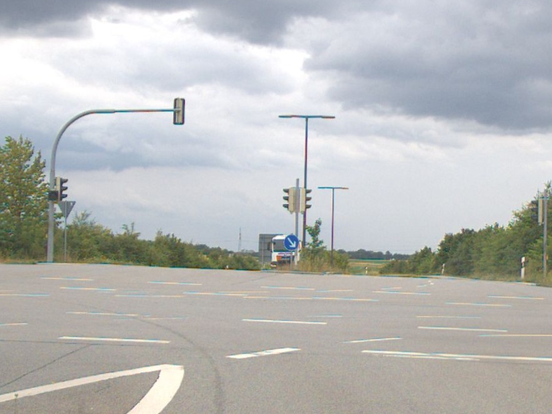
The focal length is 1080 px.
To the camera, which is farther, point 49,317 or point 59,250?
point 59,250

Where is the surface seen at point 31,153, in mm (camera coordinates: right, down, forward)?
(-11121, -2297, 50717)

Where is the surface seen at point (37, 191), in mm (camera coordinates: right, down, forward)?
(-10716, -676, 50222)

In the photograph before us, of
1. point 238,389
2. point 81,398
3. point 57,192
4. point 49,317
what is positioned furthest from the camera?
point 57,192

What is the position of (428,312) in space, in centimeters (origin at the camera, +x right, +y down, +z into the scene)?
(294, 194, 2065)

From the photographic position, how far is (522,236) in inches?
2121

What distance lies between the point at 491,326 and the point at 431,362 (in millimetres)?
5427

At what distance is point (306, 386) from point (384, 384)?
85 cm

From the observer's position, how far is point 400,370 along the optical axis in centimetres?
1215

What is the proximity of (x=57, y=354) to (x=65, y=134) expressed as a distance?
3330 cm

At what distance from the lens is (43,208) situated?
50091mm

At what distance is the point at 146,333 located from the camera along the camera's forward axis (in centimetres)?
1558

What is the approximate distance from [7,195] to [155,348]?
38775 millimetres

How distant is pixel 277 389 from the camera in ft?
34.4

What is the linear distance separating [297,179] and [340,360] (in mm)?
31162

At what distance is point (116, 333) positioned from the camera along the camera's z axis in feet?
50.9

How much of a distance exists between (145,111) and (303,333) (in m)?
29.6

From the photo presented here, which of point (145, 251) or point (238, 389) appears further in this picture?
point (145, 251)

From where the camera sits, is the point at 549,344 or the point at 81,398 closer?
the point at 81,398

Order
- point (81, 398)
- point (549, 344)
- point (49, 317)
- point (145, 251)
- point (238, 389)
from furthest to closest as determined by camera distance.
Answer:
point (145, 251)
point (49, 317)
point (549, 344)
point (238, 389)
point (81, 398)

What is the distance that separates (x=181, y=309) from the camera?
66.0 ft

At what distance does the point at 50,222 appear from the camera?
50.6m

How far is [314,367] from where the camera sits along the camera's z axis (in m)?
12.2
